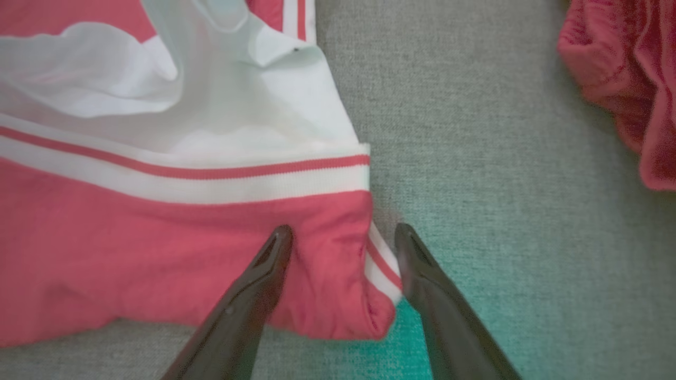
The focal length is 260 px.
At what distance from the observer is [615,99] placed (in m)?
0.100

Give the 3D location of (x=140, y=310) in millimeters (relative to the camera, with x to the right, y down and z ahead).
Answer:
(-70, 35, 90)

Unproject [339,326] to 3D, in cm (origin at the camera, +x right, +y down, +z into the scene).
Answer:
(0.0, 3.9, 8.7)

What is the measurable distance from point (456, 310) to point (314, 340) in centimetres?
5.4

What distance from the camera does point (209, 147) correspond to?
0.101 m

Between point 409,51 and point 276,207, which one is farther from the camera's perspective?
point 409,51

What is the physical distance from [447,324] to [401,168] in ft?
0.199

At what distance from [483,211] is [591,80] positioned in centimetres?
7.0

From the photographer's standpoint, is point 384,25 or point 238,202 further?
point 384,25

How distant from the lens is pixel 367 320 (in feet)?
0.274

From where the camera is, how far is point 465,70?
0.373ft

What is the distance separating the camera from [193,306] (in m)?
0.090

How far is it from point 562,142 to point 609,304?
0.069m

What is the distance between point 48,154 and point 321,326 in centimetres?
13.1

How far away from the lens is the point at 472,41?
0.383ft

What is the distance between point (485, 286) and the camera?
99mm

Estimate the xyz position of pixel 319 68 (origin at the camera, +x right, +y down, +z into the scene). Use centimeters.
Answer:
(-0.8, -5.9, 10.7)

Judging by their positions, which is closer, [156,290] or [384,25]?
[156,290]

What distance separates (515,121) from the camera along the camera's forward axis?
0.359 ft

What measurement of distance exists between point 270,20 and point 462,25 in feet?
0.289

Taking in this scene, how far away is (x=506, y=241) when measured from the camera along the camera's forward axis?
10.1 cm
